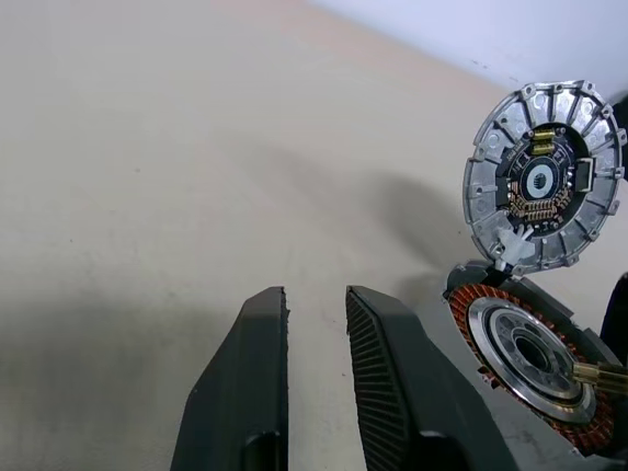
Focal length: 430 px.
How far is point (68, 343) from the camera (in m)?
0.124
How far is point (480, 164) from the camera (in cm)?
18.8
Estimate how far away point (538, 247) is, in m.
0.207
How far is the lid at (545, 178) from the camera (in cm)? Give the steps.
Actual size ≈ 8.6 cm
Endpoints: (545, 83), (545, 268)
Size in pixels = 268 − 83 = 185 px
Depth = focal length × actual size / size in pixels = 430 × 8.6 / 185 = 20.0 cm
